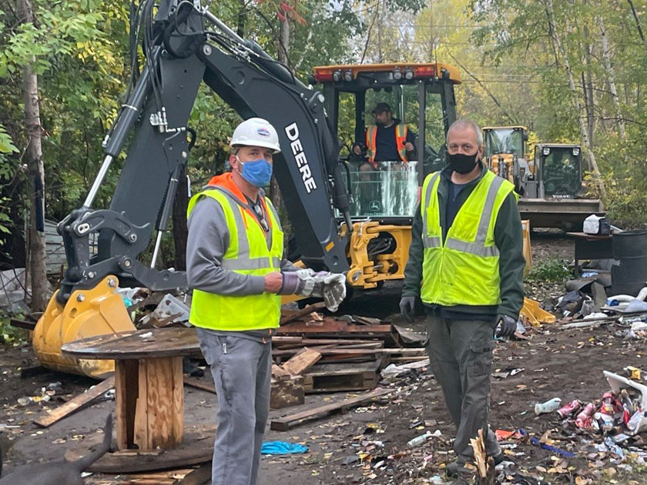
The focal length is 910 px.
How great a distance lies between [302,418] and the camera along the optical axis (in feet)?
24.0

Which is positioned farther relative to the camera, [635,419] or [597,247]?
[597,247]

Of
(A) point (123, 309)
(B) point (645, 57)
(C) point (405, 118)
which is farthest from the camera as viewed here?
(B) point (645, 57)

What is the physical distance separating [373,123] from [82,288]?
5.48 m

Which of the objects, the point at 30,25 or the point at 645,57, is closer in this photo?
the point at 30,25

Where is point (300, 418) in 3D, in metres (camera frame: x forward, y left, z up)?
(7.30, 0.18, -1.42)

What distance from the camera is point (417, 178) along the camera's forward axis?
11891 mm

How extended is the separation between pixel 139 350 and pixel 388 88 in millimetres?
7474

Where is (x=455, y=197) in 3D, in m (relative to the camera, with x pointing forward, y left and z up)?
(5.30, -0.77, 0.26)

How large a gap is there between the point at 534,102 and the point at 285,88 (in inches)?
1932

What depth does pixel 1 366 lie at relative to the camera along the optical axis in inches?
380

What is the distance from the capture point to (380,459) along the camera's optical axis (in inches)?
237

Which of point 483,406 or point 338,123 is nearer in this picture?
point 483,406

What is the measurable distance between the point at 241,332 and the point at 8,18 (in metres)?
8.36

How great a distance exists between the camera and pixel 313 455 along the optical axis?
6.46 meters

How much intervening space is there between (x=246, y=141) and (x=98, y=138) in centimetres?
914

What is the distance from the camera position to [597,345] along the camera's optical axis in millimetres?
8908

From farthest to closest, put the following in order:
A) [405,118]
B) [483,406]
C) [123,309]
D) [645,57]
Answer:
1. [645,57]
2. [405,118]
3. [123,309]
4. [483,406]

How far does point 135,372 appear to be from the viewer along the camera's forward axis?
6039 millimetres

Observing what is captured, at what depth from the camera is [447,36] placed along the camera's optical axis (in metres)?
57.8

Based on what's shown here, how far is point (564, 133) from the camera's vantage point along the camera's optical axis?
101ft

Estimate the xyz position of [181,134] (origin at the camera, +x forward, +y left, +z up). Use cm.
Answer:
(844, 133, 101)

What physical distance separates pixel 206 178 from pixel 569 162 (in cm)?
1359
